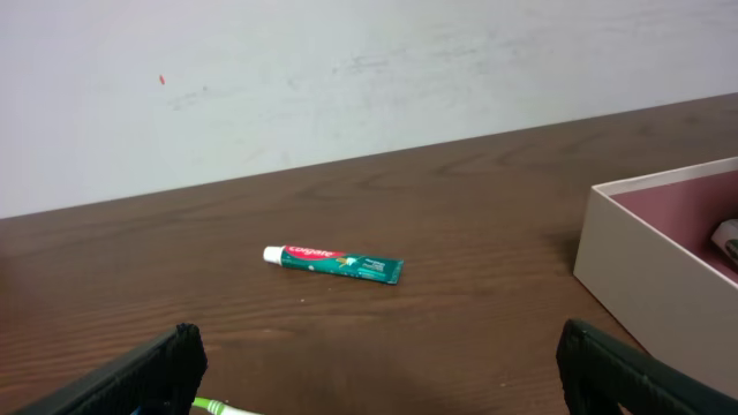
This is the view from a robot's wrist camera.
How far into the scene is the surface at (61, 164), counting from the camera?
Answer:
57.0 cm
At what distance from the camera does the surface at (317, 340) appear?
Answer:
31.4 cm
distance from camera to the surface at (96, 318)?
Answer:
37.0 cm
distance camera the surface at (466, 32)
Answer:
55.0 cm
Tell me the distance from the camera to the surface at (393, 151).
Answer:
62.8 cm
